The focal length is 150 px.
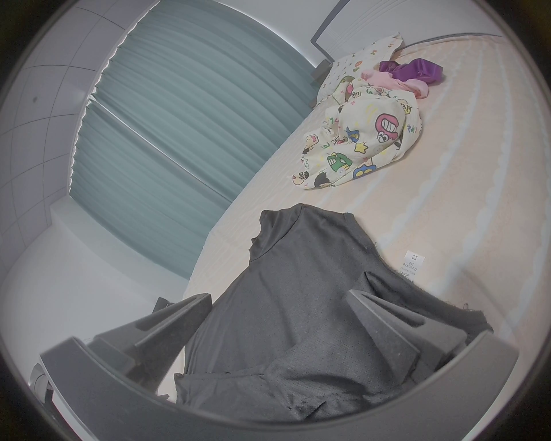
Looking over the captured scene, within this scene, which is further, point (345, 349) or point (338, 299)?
point (338, 299)

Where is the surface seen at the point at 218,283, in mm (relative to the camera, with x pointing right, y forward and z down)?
(-187, 445, 205)

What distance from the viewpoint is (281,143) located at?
1.45 meters

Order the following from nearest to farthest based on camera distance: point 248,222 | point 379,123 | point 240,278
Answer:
point 379,123
point 240,278
point 248,222

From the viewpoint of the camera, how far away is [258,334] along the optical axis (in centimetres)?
19.2

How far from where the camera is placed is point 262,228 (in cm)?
39.6

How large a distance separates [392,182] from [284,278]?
22.0cm

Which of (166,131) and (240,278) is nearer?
(240,278)

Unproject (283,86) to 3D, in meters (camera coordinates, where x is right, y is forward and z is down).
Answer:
(0.081, 1.177, -1.345)

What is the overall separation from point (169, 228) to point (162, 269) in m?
0.80

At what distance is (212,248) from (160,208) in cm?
132.3

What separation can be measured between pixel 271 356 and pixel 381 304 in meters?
0.17

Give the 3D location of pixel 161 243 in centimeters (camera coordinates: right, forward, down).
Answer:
(-161.7, 178.9, 31.9)

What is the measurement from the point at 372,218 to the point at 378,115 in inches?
5.79

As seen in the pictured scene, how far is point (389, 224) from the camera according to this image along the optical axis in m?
0.15

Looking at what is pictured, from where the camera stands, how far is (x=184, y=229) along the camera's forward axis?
176.5 centimetres

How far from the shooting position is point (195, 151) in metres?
1.35

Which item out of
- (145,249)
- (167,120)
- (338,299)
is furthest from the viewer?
(145,249)

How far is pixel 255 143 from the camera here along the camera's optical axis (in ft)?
4.66

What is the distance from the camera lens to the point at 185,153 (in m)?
1.34

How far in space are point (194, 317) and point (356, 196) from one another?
0.810 feet

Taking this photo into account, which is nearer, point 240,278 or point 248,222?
point 240,278

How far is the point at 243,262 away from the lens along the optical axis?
0.39 m
